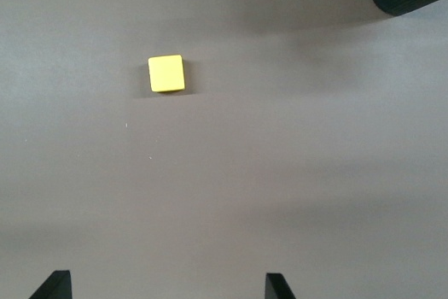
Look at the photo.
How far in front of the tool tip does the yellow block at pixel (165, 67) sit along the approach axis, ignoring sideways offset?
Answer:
13.7 in
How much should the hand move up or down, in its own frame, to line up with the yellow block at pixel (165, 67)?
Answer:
up by 6.3 in
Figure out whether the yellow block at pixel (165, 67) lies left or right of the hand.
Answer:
left
